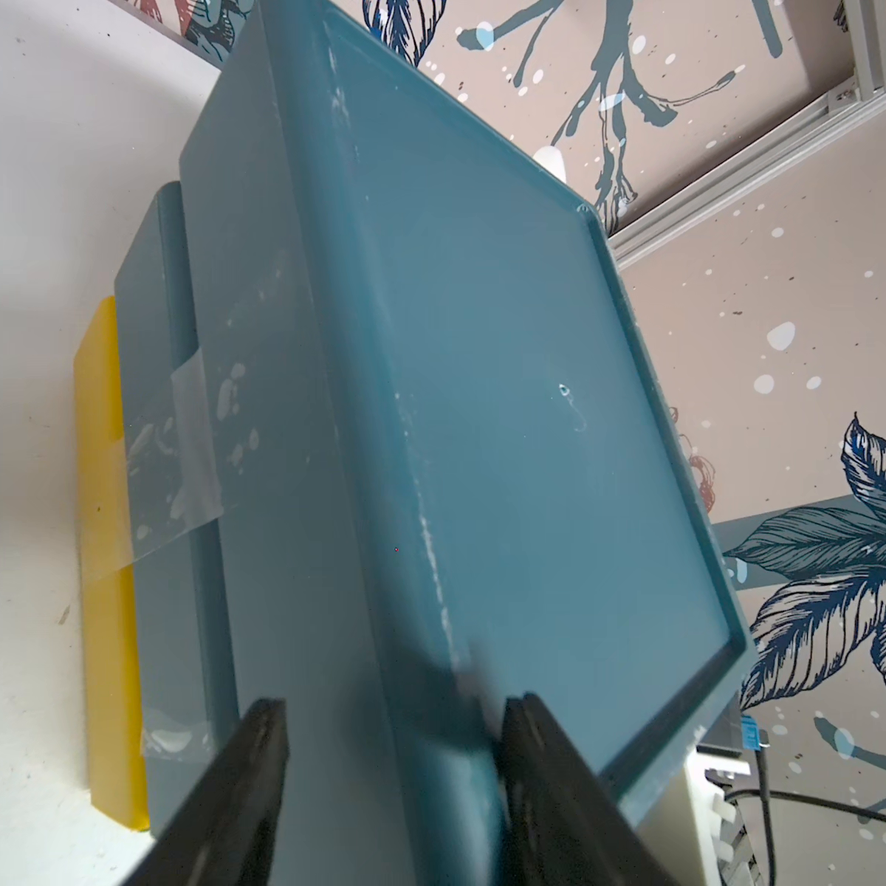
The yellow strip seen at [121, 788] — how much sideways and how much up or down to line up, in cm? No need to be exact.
11 to the left / 11 down
